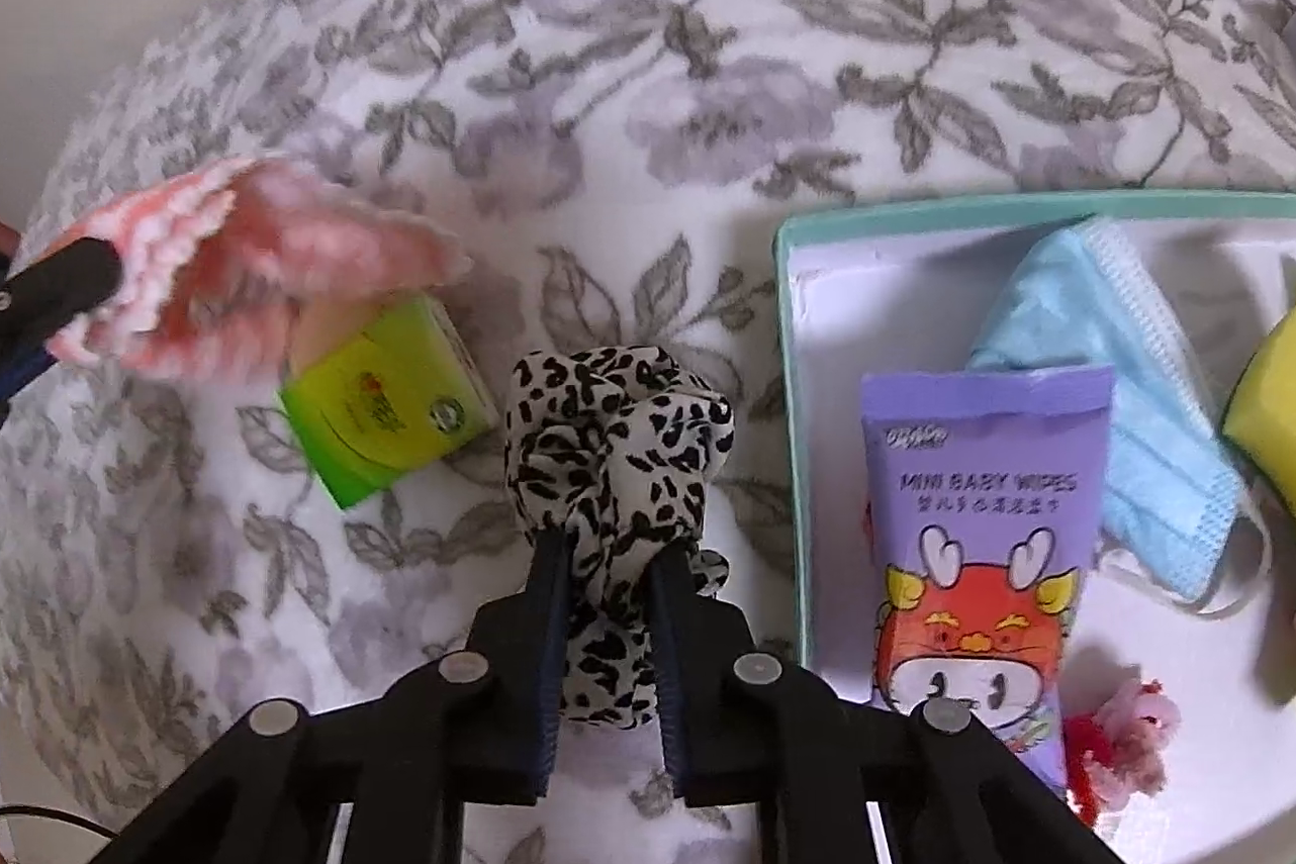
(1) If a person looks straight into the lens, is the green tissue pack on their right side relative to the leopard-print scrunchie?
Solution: yes
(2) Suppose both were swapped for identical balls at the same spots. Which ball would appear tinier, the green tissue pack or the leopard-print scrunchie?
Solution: the green tissue pack
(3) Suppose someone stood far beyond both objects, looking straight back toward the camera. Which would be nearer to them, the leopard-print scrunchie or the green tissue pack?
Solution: the green tissue pack
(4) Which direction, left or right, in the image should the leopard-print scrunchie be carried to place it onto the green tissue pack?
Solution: left
